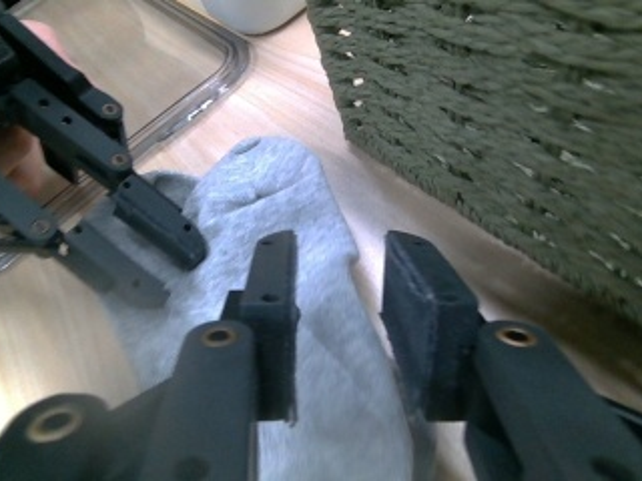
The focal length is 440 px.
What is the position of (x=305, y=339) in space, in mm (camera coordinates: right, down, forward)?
(-5, 29, 128)

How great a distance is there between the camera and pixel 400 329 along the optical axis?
0.285 feet

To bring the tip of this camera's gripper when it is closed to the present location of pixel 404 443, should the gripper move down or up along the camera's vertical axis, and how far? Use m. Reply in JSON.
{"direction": "down", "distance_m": 0.039}

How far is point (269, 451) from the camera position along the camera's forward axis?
0.113m

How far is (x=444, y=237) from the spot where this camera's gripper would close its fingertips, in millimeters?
61

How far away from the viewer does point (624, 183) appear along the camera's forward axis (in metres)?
0.097

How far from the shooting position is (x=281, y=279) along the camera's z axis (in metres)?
0.078

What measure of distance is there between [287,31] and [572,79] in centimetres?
19.9

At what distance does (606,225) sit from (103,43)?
337 millimetres

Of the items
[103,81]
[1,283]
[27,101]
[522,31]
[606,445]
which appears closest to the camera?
[606,445]

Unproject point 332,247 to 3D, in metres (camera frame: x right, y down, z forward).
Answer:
(0.004, 0.002, 0.149)

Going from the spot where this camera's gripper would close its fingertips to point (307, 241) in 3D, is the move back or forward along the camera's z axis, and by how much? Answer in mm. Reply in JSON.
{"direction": "forward", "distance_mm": 40}

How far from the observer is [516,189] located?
0.127 m

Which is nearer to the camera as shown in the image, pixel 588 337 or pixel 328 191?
pixel 588 337

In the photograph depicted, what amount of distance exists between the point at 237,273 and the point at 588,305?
11.5cm

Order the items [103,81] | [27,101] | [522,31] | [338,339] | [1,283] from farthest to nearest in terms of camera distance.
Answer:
[103,81] > [1,283] > [27,101] > [338,339] > [522,31]

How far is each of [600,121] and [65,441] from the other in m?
0.108

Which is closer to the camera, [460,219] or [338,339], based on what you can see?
[338,339]

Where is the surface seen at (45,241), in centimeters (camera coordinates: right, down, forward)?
(-9.1, 0.0, 13.8)

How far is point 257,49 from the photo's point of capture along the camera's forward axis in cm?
25.1

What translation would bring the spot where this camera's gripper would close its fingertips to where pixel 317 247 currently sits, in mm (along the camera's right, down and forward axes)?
(-5, -6, 37)

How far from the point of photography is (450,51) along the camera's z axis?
4.31 inches

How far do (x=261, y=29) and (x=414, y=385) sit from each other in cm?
23.5

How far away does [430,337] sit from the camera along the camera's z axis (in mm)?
73

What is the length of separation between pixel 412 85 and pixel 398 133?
25 mm

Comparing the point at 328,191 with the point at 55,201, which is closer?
the point at 328,191

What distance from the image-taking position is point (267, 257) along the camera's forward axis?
3.41 inches
